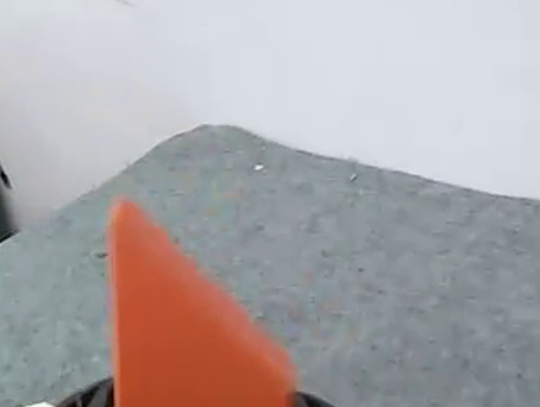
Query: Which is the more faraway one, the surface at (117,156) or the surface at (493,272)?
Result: surface at (117,156)
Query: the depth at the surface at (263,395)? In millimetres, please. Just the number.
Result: 114
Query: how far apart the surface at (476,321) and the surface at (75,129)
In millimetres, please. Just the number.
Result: 650
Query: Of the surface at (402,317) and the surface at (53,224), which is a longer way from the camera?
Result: surface at (53,224)
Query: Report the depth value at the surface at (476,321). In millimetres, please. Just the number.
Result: 451
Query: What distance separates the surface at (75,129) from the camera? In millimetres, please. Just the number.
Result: 962
